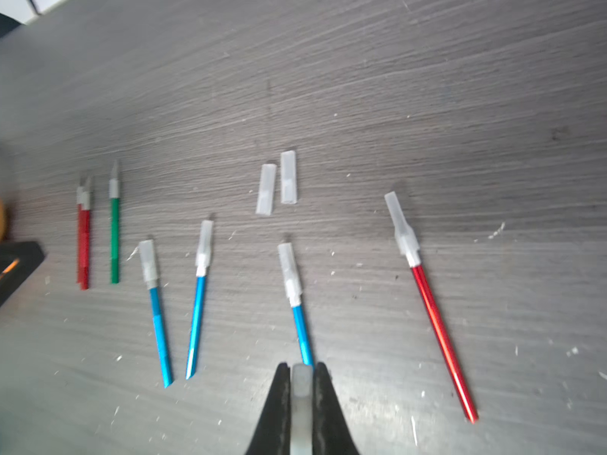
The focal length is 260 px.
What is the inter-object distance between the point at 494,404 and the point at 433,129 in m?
0.171

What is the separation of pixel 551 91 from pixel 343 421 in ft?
0.673

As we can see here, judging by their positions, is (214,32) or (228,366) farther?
(214,32)

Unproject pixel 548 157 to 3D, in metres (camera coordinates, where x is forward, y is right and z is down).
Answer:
(0.152, 0.147, -0.039)

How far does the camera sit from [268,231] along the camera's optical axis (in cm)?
22.8

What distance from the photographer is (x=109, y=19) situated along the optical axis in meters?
0.340

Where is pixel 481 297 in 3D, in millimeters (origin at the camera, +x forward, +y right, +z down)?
(162, 114, 42)

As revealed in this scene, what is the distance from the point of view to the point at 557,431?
0.145m

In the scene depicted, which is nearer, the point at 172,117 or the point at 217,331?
the point at 217,331

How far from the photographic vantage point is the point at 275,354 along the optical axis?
0.221m

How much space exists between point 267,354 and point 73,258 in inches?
12.51

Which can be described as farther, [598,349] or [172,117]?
[172,117]

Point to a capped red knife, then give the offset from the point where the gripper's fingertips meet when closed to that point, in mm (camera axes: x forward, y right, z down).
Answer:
[442, 338], offset (70, 89, 17)

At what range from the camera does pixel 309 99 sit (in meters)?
0.217

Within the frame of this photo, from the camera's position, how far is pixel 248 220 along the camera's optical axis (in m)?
0.237

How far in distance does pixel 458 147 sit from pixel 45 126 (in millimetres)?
560

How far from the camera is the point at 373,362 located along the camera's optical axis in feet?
0.616

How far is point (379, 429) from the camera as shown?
18.4cm
